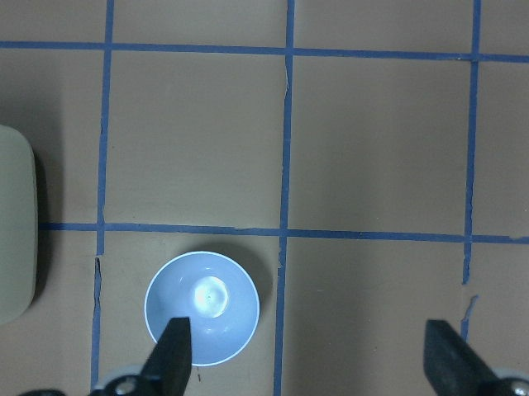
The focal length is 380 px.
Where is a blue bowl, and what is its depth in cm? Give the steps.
Pixel: (202, 286)
Edge pixels: (154, 276), (251, 336)
Apparent size = sqrt((251 - 154)^2 + (336 - 276)^2) = 114 px
Actual size ≈ 13.7 cm
Depth = focal length * actual size / apparent size = 380 * 13.7 / 114 = 45.7 cm
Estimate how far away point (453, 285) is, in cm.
49.9
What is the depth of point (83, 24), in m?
0.514
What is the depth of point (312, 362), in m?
0.504
